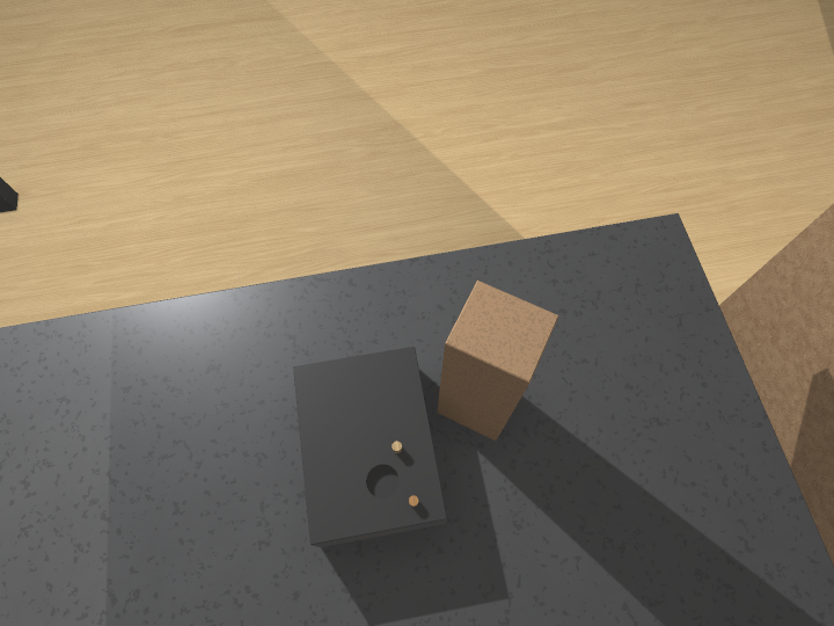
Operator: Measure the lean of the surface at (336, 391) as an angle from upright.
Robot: 90 degrees
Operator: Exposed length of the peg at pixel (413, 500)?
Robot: 0.9 centimetres
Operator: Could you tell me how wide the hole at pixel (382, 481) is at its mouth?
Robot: 2.8 centimetres
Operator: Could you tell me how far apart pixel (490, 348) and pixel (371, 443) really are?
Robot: 16.5 centimetres
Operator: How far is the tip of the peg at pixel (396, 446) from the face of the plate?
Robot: 1.0 centimetres
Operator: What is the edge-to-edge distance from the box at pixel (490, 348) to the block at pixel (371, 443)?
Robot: 1.3 centimetres
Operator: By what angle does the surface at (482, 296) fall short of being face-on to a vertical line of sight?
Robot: 0 degrees
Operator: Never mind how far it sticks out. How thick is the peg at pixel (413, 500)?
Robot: 0.8 centimetres
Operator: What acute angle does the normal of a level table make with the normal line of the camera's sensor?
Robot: 24 degrees
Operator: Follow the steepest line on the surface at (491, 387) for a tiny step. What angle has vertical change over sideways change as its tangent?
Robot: 90 degrees
